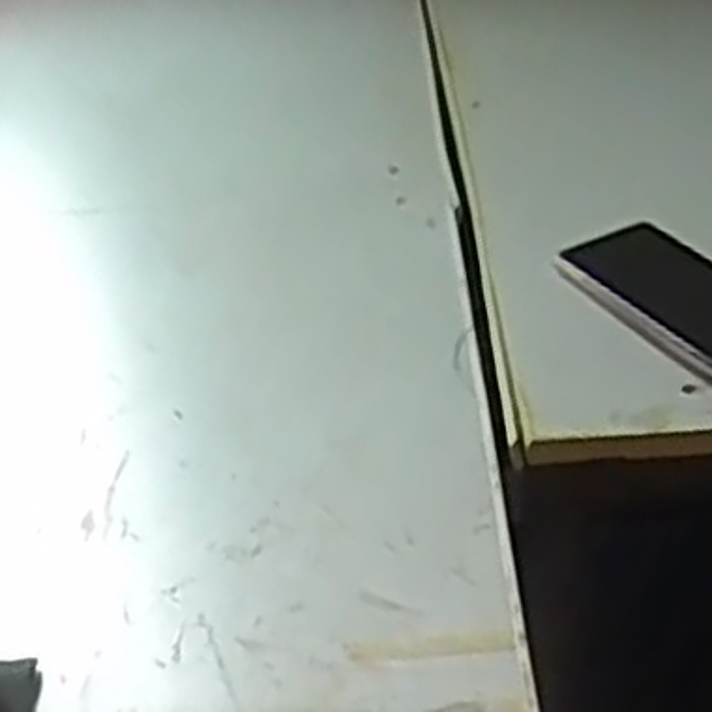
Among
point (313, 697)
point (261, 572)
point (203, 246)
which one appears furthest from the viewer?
point (203, 246)

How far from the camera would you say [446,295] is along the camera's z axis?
78.1cm

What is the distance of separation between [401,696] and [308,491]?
138 millimetres

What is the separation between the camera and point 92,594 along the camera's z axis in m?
0.60

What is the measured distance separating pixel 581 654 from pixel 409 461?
0.28 meters

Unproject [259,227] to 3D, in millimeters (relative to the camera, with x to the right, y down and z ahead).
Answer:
(-64, -83, 851)

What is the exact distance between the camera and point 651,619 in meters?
0.84

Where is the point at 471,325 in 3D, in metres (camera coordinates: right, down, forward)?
(0.067, -0.017, 0.753)

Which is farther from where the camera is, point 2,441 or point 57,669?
point 2,441

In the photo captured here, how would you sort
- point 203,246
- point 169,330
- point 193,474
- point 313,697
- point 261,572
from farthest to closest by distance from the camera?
point 203,246 > point 169,330 > point 193,474 > point 261,572 > point 313,697

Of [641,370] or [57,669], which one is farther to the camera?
[641,370]

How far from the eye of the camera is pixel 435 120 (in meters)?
0.95

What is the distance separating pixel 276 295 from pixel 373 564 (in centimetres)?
24.7

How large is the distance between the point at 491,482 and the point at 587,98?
297mm

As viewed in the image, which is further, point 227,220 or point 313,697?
point 227,220

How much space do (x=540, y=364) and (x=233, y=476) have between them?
19.1 cm

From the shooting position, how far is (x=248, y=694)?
1.789 ft

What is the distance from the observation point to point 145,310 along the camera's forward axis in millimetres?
793

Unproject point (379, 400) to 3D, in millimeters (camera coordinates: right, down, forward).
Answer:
(13, 25, 704)

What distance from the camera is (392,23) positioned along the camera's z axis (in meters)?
1.09

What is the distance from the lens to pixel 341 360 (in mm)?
733

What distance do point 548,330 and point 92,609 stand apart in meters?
0.31

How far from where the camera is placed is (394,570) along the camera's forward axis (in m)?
0.60
